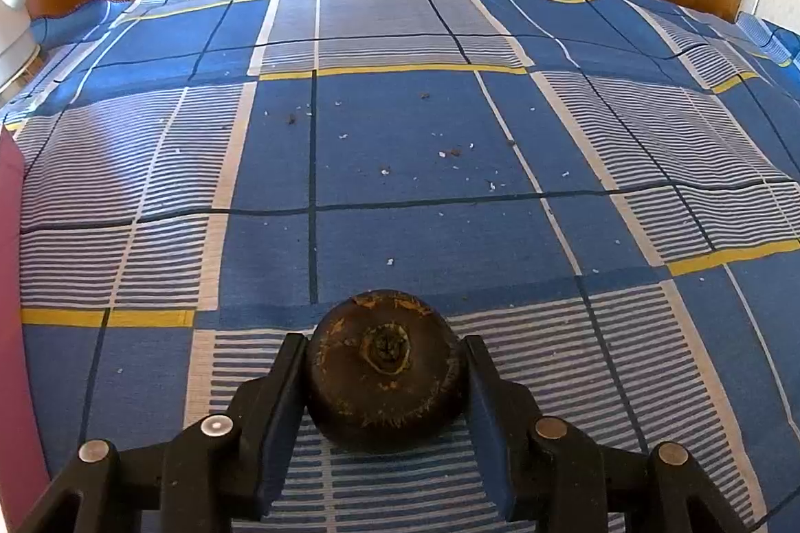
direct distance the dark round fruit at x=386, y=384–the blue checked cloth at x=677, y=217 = 15.8 cm
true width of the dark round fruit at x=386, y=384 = 4.0 cm
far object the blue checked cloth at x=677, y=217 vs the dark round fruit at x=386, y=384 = the blue checked cloth
